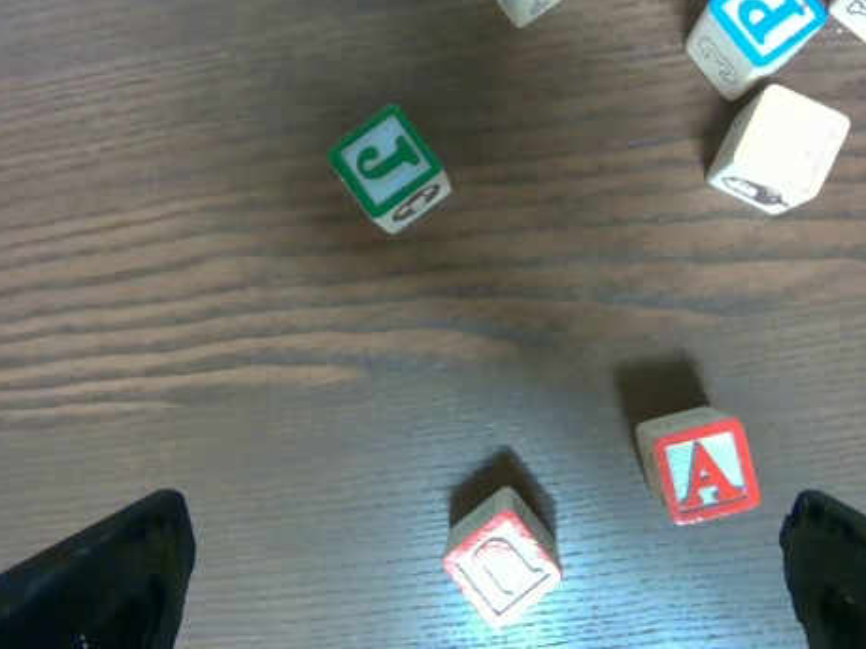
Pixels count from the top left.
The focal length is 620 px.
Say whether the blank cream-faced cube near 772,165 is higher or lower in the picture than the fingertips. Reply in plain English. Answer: The blank cream-faced cube near 772,165 is higher in the picture.
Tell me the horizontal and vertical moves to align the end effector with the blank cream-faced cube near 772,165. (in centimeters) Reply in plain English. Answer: Jog 9.7 centimeters to the right and 2.7 centimeters up.
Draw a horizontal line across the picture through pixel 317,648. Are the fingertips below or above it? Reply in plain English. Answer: The fingertips appear above pixel 317,648 in the picture.
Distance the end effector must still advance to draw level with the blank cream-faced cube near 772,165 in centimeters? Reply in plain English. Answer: It's 13.3 centimeters.
